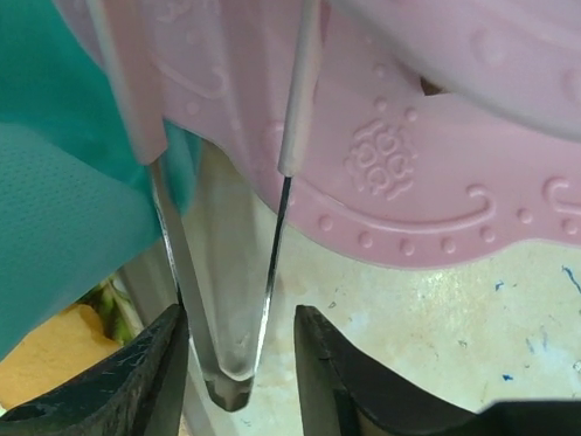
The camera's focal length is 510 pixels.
Estimate, in the real 3D scene, the distance from pixel column 393, row 325 to pixel column 544, row 274. Report lengths in centimetres. Reply in plain English.

The distance is about 5.3 cm.

Estimate, in the real 3D scene, the distance from pixel column 97, row 311 to pixel column 180, row 214. Report lengths in centimetres. Reply in plain English.

The distance is about 3.9 cm.

Estimate, in the real 3D scene, the distance from pixel column 495, row 232 to pixel column 246, row 368. Report lengths in centimetres. Reply in plain English.

The distance is about 9.2 cm.

What depth would a depth sensor at the camera report for pixel column 97, row 311 in centimetres? Reply in plain English.

Looks like 14.9 cm.

So how far away from us is pixel column 186, row 137 in this picture in centimetres? Reply in plain English.

About 14.0 cm from the camera.

Compute the depth of pixel column 393, row 325 in camera coordinates. Report lengths in centimetres. Reply in plain English.

Maybe 17.3 cm.

